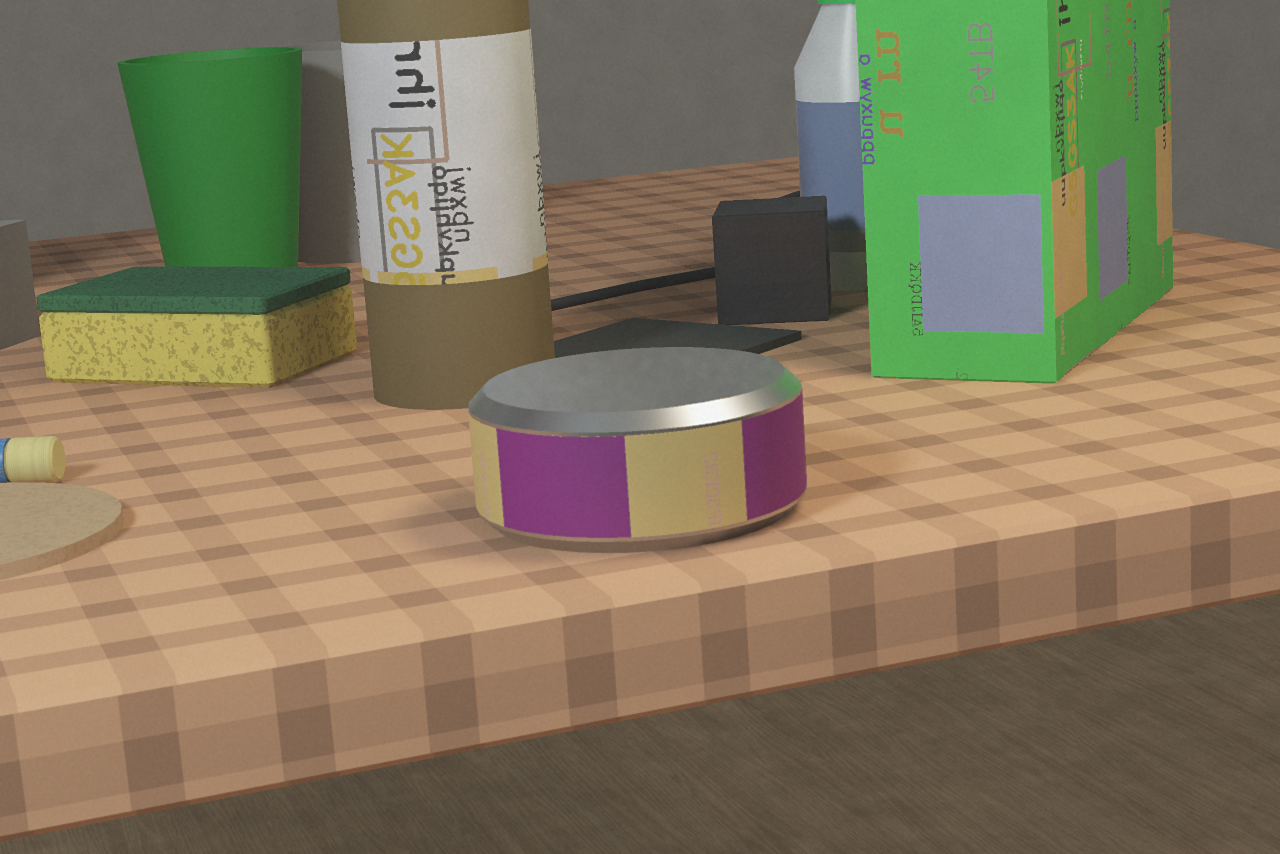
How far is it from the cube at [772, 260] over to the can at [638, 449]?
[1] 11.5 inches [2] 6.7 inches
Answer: 1
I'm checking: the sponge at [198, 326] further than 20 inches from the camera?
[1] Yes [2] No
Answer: 1
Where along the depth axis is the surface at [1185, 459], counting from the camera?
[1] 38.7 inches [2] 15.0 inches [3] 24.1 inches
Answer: 3
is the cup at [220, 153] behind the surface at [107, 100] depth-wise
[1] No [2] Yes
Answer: 1
